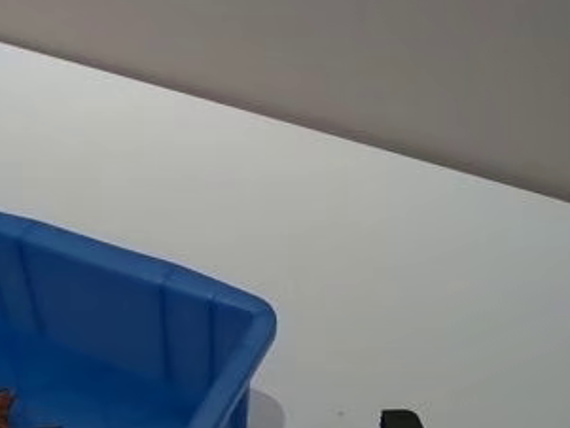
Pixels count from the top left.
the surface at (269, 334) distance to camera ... 295 mm
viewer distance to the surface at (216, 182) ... 481 mm
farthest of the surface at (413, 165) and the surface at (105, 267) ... the surface at (413, 165)
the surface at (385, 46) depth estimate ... 489 mm
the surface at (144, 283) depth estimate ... 314 mm
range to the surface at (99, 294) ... 329 mm
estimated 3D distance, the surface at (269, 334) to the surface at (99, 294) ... 86 mm
